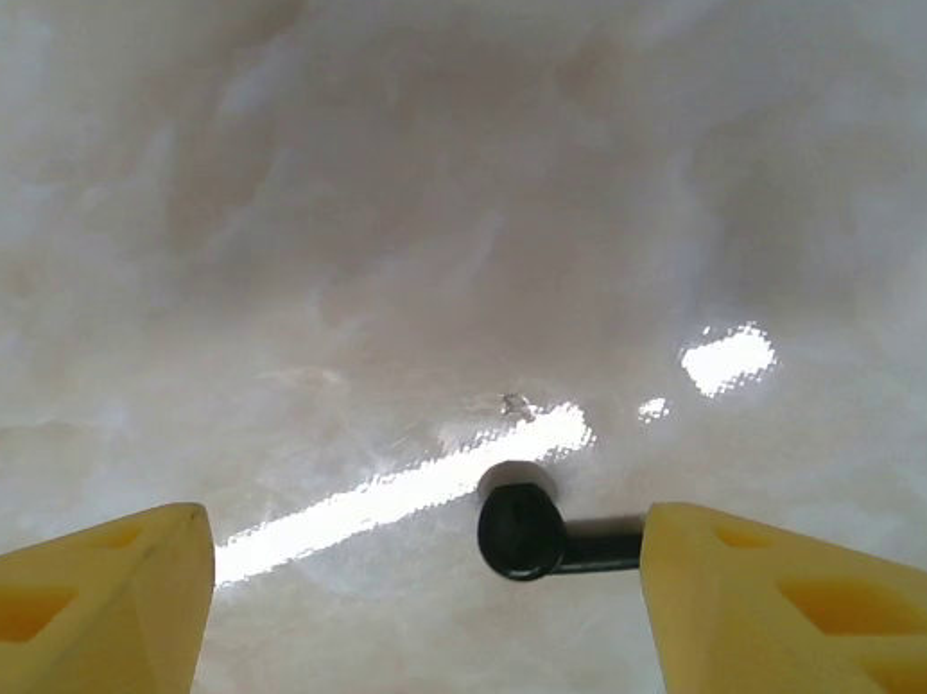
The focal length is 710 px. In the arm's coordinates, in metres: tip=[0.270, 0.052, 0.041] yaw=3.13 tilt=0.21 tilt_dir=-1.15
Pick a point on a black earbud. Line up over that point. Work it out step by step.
Black earbud: at (528, 542)
Where the gripper would land: (443, 418)
Error right in the picture ≈ 0.015 m
Error up in the picture ≈ -0.019 m
Picture right, in the arm's axes = (cos(yaw), sin(yaw)) = (cos(3.13), sin(3.13)) = (-1.000, 0.012)
Picture up, in the arm's axes = (-sin(yaw), cos(yaw)) = (-0.012, -1.000)
Move = error right × picture right + error up × picture up = 0.015 × (-1.000, 0.012) + (-0.019) × (-0.012, -1.000) = (-0.015, 0.019) m
Target = tip + move = (0.270, 0.052) + (-0.015, 0.019) = (0.255, 0.071) m
Distance to move = √((-0.015)² + 0.019²) = 0.024 m
Already lined up (within 0.02 m)? 0.024 ≥ 0.02, so no
